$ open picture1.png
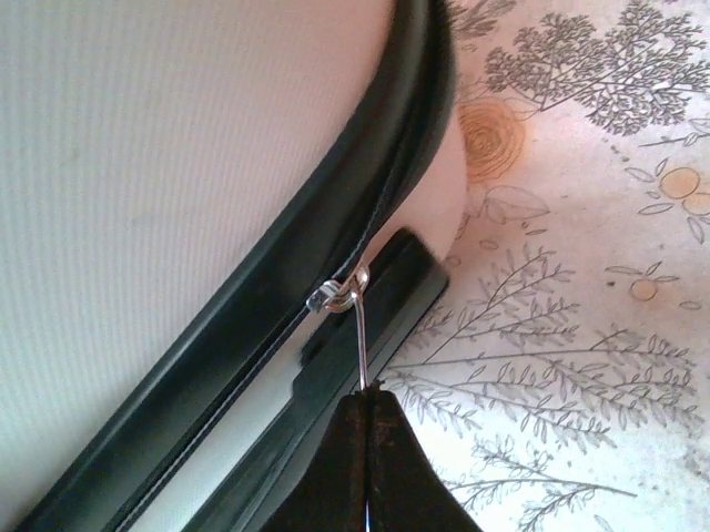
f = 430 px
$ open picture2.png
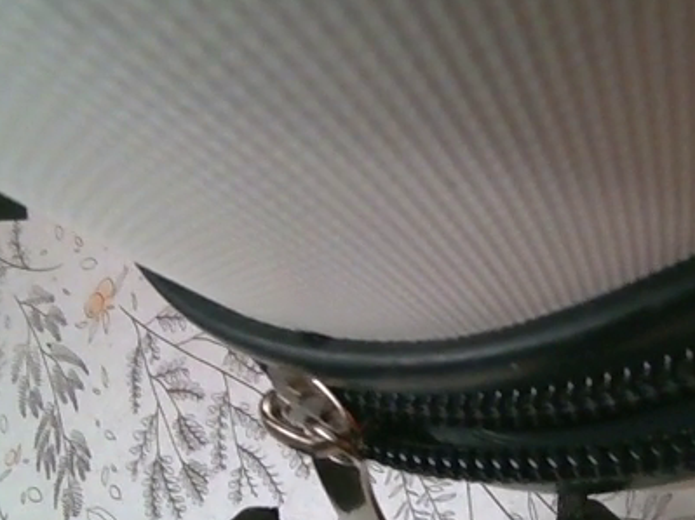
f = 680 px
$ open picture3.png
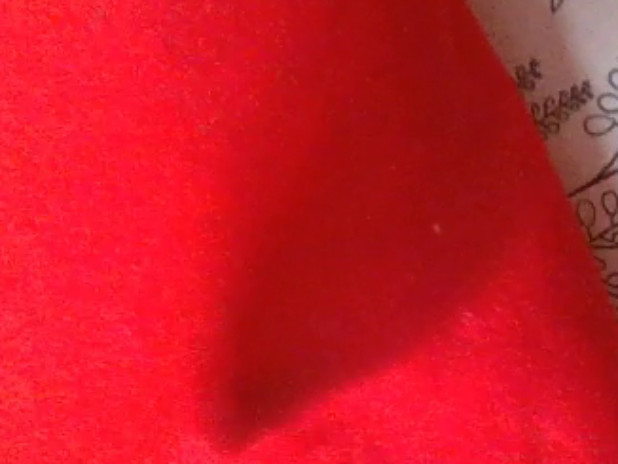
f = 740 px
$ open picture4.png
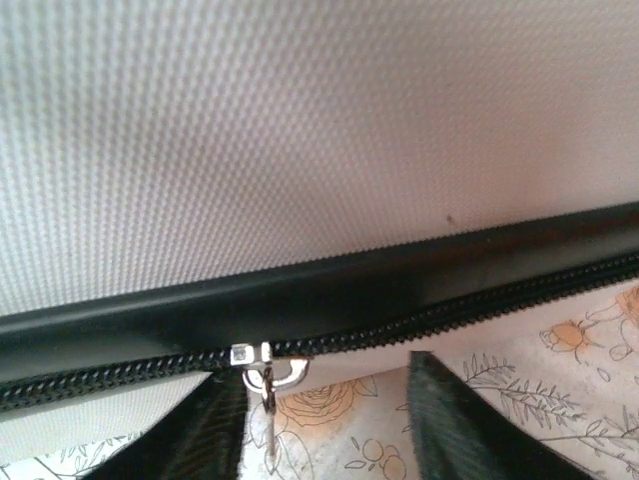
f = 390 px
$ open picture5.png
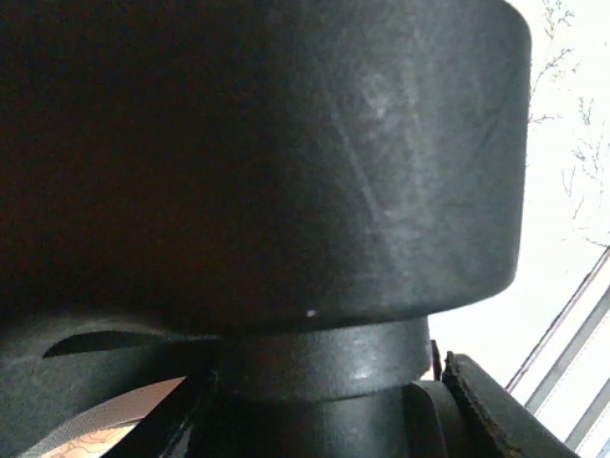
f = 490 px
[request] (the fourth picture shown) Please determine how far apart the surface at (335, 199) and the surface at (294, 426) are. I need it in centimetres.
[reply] 12.1 cm
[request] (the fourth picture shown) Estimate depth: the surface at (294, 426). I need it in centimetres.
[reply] 16.0 cm
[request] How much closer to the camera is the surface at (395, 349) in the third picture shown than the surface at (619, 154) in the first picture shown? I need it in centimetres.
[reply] 6.4 cm
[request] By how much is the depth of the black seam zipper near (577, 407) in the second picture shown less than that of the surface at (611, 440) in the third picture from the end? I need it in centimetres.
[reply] 2.3 cm
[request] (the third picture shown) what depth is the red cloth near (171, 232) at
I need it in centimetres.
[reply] 12.0 cm
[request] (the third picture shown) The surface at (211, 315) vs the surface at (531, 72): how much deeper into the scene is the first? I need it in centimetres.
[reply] 3.0 cm
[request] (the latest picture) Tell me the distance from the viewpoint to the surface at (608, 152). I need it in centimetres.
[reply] 26.0 cm
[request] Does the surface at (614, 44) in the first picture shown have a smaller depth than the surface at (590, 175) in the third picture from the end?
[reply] nope
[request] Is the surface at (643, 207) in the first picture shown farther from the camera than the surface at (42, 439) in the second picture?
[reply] nope
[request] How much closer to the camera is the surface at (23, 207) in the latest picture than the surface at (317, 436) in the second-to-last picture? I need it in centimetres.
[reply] 9.6 cm
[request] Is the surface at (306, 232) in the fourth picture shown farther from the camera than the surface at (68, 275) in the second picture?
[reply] nope
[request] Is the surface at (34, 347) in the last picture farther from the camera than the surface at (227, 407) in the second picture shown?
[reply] nope
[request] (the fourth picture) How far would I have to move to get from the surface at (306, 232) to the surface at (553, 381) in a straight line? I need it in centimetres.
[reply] 15.1 cm
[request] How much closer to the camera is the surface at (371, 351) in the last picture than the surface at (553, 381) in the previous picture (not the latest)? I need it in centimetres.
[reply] 9.5 cm
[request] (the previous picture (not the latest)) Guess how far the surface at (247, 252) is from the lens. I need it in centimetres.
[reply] 7.8 cm
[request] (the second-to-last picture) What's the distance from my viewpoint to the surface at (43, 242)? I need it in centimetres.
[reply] 6.3 cm
